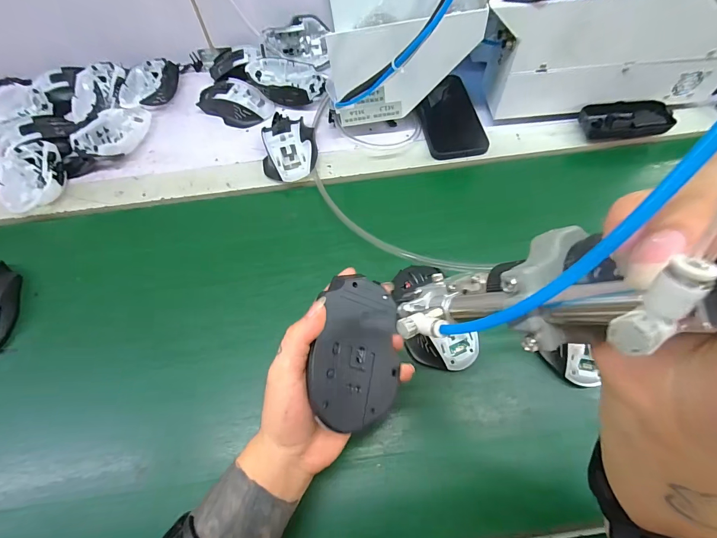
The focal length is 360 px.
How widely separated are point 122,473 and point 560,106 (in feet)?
2.164

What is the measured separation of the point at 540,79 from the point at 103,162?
60.9 cm

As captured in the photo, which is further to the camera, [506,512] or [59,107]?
[59,107]

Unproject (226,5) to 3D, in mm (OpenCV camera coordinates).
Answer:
(-190, -380, 511)

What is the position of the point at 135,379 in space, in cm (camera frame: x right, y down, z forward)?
(-27.4, 13.6, 43.9)

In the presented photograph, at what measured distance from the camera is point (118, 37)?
0.555m

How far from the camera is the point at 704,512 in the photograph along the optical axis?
0.137 m

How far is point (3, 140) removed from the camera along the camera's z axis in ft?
1.637

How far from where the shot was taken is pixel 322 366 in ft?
0.825

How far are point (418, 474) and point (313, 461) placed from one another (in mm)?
117

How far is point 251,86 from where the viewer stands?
53.7cm

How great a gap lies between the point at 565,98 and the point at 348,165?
0.298 meters

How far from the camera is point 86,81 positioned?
54.8 cm

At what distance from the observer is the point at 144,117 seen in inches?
21.09

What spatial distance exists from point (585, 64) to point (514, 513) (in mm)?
490

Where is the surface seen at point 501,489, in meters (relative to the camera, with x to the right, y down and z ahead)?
(0.126, 0.194, 0.314)

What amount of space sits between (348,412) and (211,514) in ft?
0.382

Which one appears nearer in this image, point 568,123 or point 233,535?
point 233,535

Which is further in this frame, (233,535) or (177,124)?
(177,124)

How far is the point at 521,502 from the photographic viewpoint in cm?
30.6

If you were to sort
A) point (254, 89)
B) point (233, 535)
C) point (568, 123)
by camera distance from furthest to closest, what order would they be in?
point (254, 89) > point (568, 123) > point (233, 535)

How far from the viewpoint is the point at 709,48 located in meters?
0.428

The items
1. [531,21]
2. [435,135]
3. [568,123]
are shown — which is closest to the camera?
[531,21]
